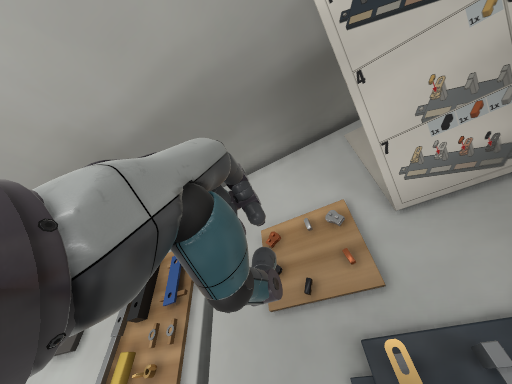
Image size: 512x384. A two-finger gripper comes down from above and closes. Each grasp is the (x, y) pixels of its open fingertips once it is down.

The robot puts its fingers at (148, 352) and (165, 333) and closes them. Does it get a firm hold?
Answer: No

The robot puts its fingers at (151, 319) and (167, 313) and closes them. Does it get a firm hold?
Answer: No

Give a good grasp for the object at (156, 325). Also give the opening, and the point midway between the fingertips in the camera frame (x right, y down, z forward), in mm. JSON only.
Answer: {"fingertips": [[146, 338], [164, 332]], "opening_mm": 43, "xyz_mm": [-174, 248, 351]}

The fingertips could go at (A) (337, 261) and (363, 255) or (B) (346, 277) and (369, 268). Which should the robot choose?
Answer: A

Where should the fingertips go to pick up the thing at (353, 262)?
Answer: [[337, 237], [364, 280]]

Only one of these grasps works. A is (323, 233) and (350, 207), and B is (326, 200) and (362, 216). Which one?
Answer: A

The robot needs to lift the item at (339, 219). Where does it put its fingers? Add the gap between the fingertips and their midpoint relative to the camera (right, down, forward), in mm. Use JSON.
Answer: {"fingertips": [[328, 231], [341, 205]], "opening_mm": 48, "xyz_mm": [118, 39, 304]}

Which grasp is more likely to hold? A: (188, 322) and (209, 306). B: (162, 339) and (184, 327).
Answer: B

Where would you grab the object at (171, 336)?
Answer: [[164, 336], [181, 325]]

